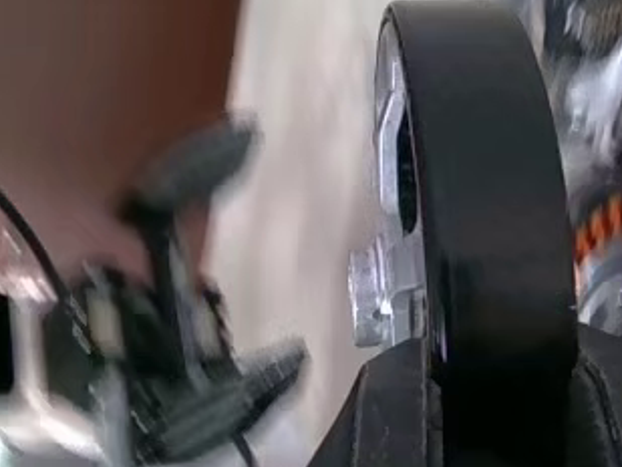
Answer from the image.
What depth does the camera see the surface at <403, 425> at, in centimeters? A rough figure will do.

7 cm

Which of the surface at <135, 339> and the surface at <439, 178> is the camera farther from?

The surface at <135, 339>

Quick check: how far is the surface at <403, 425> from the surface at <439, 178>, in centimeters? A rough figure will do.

3 cm

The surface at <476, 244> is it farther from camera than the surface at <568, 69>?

No

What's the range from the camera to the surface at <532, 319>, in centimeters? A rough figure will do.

8 cm

